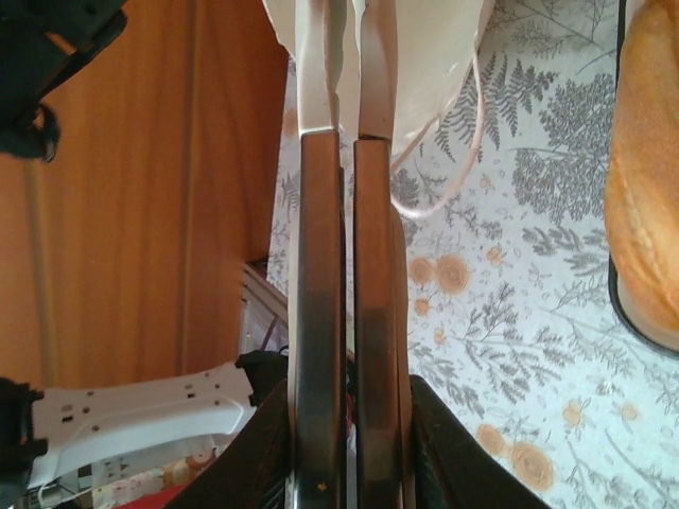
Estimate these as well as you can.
> I'd like to know which is nearer the camera: the spot at (3, 287) or the spot at (395, 380). Answer in JSON.
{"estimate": "spot at (395, 380)"}
> How far away does the spot at (231, 295) sit from the point where this was shot (cm)? Answer in JSON.
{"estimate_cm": 80.3}
> I need to know which is nearer the camera, the spot at (77, 429) or the spot at (144, 231). Answer in JSON.
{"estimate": "spot at (77, 429)"}
> The spot at (29, 413) is how far from the camera (cm)? Answer in JSON.
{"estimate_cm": 33.8}
> Please determine how far apart the spot at (29, 413) and the spot at (395, 380) are. Use cm. Answer in JSON.
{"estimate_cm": 39.0}
> I need to know: is the spot at (588, 40) over 15 cm from the camera? Answer in JSON.
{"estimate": true}
